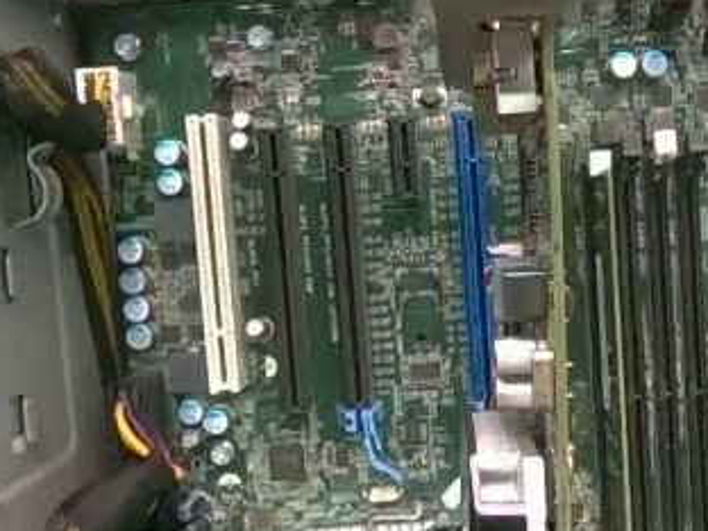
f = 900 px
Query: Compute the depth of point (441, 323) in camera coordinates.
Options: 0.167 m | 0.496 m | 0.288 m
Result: 0.288 m
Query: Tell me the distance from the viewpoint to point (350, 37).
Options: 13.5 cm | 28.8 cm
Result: 28.8 cm
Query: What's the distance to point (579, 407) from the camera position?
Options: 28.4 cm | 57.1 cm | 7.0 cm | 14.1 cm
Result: 28.4 cm
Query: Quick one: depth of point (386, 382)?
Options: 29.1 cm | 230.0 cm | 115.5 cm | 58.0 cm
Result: 29.1 cm
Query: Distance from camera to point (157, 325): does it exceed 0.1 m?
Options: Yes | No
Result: Yes
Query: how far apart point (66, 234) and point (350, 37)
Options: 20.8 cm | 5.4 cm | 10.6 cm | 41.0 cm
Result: 10.6 cm
